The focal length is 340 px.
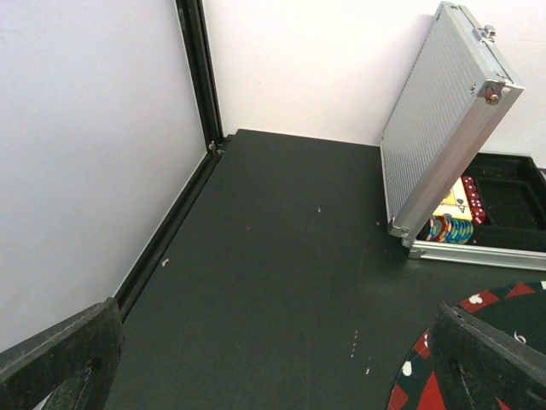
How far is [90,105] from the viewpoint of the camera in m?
0.365

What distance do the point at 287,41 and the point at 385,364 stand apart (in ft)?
1.501

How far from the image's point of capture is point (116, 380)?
337 millimetres

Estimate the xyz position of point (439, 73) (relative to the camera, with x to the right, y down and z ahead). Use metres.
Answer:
(0.180, -0.146, 0.361)

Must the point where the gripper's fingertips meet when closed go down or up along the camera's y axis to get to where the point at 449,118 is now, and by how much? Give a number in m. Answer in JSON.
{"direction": "up", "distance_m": 0.117}

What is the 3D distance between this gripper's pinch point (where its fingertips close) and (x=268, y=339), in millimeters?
290

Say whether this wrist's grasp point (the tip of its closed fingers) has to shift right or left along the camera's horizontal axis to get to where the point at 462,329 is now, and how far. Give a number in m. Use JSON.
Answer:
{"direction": "right", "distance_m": 0.044}

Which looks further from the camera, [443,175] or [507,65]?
[443,175]

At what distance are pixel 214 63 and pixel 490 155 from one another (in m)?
0.478

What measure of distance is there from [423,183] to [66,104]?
0.375 m

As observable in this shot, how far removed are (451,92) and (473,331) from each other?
0.310m

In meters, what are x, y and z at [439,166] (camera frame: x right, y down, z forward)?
(0.162, -0.040, 0.326)

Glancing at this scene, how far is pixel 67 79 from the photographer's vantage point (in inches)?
13.09

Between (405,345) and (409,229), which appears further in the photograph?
(409,229)

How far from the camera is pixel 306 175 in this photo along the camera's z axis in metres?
0.553

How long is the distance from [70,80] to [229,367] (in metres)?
0.335

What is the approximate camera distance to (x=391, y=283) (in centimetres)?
40.8

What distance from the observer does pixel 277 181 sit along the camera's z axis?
1.786 feet

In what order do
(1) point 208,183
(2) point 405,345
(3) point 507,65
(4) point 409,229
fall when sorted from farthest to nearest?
(1) point 208,183
(4) point 409,229
(2) point 405,345
(3) point 507,65

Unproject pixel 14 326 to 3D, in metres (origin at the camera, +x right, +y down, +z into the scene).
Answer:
(-0.250, 0.115, 0.319)

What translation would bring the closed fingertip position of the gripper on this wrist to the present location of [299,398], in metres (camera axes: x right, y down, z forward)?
(0.024, 0.152, 0.226)

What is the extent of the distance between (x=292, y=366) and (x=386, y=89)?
1.383 feet

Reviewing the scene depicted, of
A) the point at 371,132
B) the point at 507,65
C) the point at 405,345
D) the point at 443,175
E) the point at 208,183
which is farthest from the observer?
the point at 371,132

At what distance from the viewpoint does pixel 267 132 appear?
0.643 m

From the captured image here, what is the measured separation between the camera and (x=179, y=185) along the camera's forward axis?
590mm

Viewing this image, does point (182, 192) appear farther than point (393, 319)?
Yes

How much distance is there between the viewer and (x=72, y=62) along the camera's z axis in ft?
1.095
